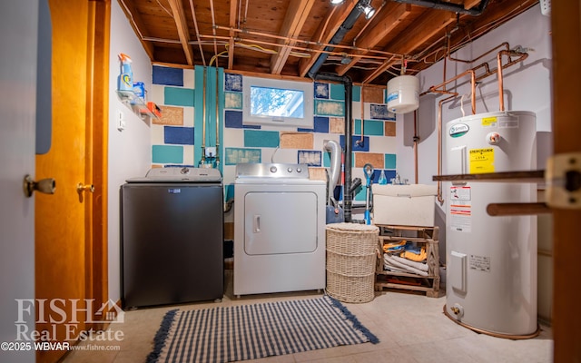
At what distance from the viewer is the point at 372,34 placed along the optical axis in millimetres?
2383

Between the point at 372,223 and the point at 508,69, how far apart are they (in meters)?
1.67

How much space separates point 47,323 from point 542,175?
6.51 feet

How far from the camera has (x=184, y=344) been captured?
1.55 meters

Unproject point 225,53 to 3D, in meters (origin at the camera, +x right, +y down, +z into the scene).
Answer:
(-0.69, -1.36, 2.83)

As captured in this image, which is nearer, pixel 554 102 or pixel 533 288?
pixel 554 102

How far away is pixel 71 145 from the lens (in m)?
1.45

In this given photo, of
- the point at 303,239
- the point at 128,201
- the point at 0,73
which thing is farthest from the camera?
the point at 303,239

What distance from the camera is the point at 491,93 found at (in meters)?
2.25

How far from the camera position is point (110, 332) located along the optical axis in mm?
1672

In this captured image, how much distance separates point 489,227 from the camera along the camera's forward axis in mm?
1691

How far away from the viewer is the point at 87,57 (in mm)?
1578

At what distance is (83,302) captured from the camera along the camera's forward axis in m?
1.57

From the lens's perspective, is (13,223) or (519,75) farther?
(519,75)

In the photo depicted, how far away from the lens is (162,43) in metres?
2.70

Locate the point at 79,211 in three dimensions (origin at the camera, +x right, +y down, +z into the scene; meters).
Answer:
(-1.21, 0.18, 1.53)

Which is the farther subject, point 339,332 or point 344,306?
point 344,306

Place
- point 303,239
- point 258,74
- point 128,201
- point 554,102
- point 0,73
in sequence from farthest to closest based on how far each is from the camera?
point 258,74 > point 303,239 > point 128,201 > point 0,73 > point 554,102

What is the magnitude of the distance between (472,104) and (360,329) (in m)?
1.95

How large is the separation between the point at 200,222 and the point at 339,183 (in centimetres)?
170

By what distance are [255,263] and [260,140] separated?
54.7 inches

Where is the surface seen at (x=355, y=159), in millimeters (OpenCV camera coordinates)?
(797, -273, 3256)

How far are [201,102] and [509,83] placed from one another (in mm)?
2805
